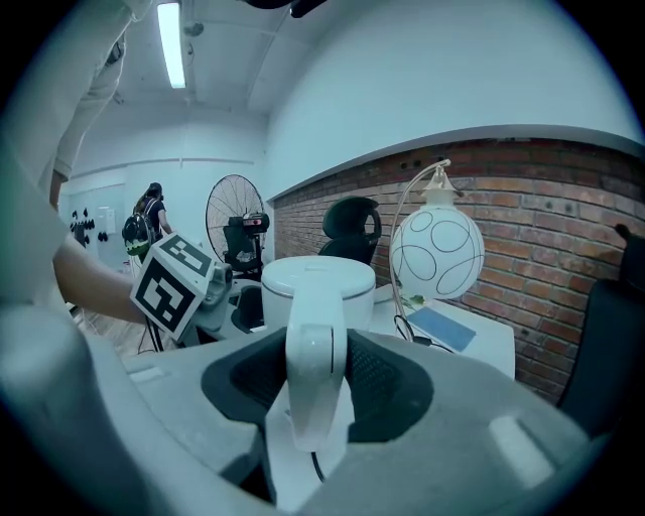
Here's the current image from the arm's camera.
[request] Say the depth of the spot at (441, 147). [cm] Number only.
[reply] 51.2
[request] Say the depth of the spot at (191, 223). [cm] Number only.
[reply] 197.6
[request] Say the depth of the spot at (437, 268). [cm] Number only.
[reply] 15.7
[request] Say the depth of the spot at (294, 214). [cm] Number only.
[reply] 188.5
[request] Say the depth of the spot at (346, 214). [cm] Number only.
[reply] 54.7
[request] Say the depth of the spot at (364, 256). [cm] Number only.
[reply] 60.8
